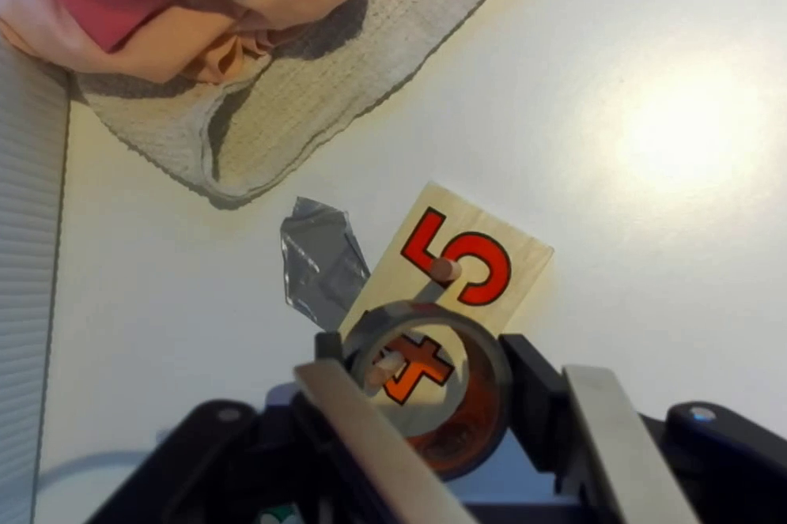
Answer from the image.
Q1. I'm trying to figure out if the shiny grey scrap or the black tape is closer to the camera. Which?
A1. black tape

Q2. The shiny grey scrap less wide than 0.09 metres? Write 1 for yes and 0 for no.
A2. 1

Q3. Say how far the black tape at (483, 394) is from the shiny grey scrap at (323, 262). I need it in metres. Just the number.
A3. 0.104

